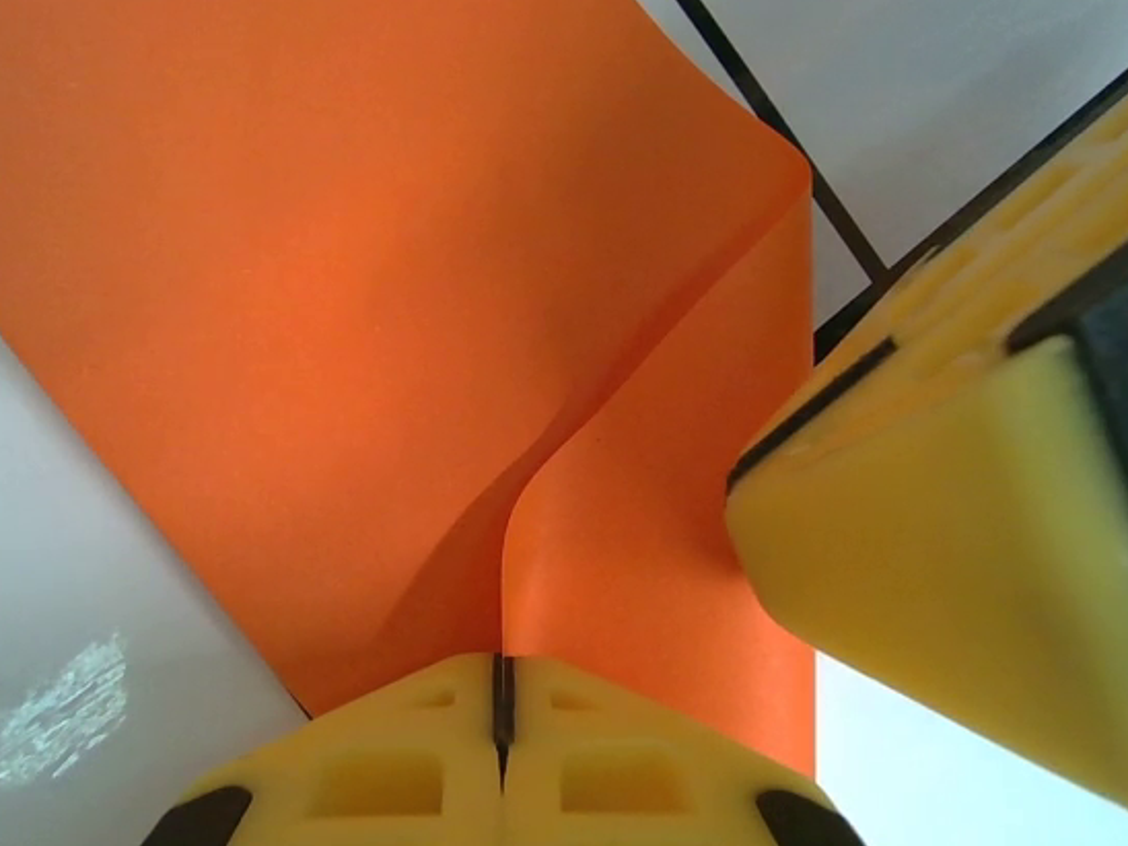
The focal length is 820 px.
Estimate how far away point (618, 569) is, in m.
0.10
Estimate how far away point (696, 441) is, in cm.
10.8
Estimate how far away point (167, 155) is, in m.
0.10
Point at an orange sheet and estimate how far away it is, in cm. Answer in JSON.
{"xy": [334, 200], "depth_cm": 10.1}
